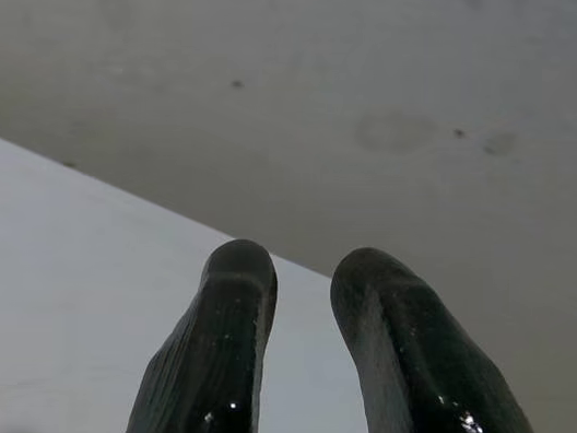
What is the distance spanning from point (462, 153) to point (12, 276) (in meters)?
0.423

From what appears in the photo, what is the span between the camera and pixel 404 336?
0.067 m

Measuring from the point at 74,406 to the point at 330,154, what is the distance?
0.369 m

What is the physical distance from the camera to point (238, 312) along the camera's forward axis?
68 millimetres

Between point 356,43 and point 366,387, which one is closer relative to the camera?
point 366,387

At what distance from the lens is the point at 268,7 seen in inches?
18.42

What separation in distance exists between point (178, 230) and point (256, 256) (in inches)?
12.38

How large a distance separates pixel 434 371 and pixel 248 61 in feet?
1.562

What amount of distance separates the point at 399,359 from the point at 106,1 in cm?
57.6

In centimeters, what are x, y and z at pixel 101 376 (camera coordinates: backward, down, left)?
(-23.0, 8.5, 10.0)

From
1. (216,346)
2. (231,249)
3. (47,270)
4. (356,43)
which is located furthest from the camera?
(356,43)

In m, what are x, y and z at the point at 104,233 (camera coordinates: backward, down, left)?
(-0.349, 0.014, 0.147)

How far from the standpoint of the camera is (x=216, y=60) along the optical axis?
500 millimetres

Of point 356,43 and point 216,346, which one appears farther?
point 356,43

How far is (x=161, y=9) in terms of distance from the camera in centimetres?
49.9

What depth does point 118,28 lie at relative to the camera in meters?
0.523

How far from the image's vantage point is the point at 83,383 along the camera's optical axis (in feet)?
0.730

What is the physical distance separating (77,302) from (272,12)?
35.2 centimetres

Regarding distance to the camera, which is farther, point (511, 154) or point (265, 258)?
point (511, 154)

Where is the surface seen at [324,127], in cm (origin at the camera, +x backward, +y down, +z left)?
(-49.6, -9.9, -4.0)

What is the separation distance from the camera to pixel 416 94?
46.4 cm

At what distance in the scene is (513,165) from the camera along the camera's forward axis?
465 mm

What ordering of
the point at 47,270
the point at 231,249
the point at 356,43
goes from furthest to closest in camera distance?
the point at 356,43, the point at 47,270, the point at 231,249
